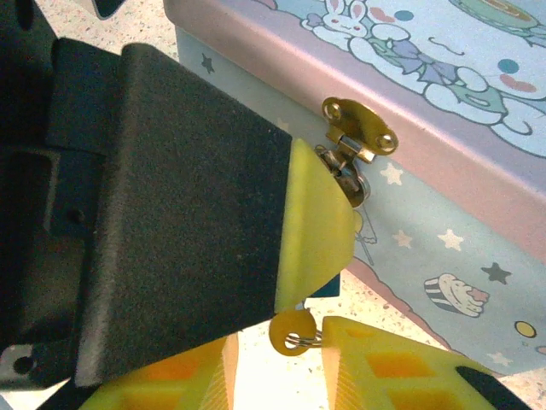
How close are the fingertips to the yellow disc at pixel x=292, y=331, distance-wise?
0.006 m
